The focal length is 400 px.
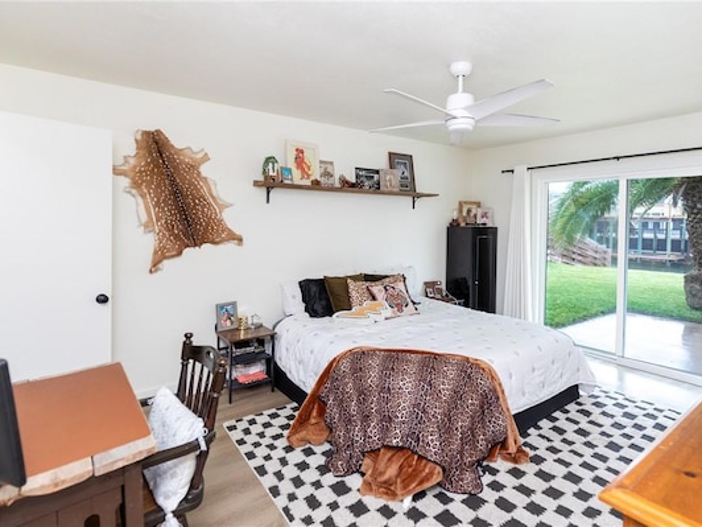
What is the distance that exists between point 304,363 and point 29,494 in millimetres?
2144

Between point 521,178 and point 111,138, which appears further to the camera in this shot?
point 521,178

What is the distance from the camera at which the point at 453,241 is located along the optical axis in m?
5.17

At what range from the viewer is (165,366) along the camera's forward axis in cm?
355

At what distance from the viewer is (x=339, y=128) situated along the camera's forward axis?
4.32 meters

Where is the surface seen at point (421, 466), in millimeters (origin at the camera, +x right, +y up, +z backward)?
(394, -1117, -2192)

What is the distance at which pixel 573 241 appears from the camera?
4.61 meters

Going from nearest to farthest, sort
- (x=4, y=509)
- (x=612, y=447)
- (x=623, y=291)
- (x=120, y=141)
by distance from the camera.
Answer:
(x=4, y=509) < (x=612, y=447) < (x=120, y=141) < (x=623, y=291)

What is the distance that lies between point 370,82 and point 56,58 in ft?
6.75

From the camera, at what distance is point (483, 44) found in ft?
7.44

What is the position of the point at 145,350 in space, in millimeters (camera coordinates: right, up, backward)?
(-1680, -719, -3455)

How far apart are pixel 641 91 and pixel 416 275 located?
113 inches

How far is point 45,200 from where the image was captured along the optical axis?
2765 mm

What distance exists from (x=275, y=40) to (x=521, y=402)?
276 centimetres

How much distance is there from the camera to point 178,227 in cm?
352

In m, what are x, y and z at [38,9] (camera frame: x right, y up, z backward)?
(-1.57, 1.28, -2.16)

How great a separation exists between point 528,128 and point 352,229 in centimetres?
219

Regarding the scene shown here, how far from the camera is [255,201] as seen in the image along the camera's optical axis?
3860 millimetres

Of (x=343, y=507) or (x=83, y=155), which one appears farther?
(x=83, y=155)

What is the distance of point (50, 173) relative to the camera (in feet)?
9.10

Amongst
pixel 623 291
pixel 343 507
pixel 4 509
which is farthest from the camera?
pixel 623 291

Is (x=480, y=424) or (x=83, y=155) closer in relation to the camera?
(x=480, y=424)

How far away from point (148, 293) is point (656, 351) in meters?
4.91
